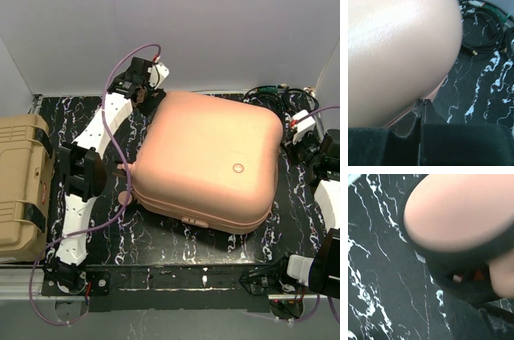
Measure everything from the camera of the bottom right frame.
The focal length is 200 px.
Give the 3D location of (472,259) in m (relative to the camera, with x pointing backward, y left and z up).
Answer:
(-0.089, -0.017, -0.001)

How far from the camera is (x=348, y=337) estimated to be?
370 mm

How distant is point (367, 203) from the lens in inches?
12.51

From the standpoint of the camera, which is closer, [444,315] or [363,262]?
[444,315]

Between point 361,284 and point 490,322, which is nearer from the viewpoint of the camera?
point 490,322

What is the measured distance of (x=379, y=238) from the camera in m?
0.320

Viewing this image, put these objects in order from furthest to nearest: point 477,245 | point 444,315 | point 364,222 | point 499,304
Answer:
point 364,222 → point 444,315 → point 499,304 → point 477,245

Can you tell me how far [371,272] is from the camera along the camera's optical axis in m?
0.333

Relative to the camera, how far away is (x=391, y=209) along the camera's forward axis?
30.6cm

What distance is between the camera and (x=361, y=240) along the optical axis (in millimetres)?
331

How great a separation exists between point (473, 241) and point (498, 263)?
0.015 meters

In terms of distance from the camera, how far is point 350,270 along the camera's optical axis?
0.347 metres

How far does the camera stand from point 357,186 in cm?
31.9

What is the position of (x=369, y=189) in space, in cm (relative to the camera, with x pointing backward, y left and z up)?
(-31.3, 9.8, 10.9)

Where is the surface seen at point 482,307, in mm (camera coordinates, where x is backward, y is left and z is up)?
(-103, -23, -24)

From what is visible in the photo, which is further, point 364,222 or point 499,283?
point 364,222

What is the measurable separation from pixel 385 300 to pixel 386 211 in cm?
14.5

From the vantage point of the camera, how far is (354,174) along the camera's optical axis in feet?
1.043

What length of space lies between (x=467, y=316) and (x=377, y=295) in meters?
0.252

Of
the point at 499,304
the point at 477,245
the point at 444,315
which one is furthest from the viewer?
the point at 444,315

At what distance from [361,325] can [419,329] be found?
117 mm

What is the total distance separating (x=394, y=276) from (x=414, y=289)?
38 mm

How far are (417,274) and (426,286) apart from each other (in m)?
0.023
